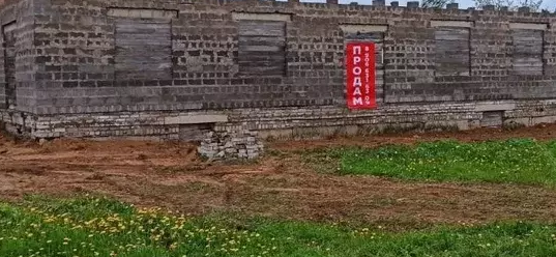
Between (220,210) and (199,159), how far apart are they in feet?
20.2

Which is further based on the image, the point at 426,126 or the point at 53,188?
the point at 426,126

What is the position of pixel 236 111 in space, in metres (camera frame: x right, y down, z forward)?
(-1.07, -0.46, 19.59)

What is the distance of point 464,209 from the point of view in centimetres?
1037

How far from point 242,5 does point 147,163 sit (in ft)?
17.8

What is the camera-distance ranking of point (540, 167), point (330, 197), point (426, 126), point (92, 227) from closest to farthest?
point (92, 227) → point (330, 197) → point (540, 167) → point (426, 126)

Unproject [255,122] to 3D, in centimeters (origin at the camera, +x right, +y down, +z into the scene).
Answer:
(-59, -16, 1986)

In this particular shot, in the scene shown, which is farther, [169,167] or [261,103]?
[261,103]

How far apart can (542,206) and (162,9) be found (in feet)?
37.1

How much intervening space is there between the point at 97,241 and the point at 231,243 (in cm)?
138

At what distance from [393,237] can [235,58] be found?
11640 mm

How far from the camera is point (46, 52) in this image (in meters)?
17.4

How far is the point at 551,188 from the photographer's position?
39.8 ft

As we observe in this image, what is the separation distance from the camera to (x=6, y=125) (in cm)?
2066

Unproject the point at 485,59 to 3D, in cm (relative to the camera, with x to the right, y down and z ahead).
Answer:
(663, -220, 2289)

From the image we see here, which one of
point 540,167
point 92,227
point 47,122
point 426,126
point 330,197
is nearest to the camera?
point 92,227

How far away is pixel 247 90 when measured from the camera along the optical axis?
64.6 feet

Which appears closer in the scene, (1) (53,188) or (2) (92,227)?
(2) (92,227)

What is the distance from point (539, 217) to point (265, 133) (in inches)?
439

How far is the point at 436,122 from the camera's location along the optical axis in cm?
2232

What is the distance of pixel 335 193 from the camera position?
40.2ft

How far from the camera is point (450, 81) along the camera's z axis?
2243 centimetres

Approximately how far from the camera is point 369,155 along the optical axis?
16814 millimetres
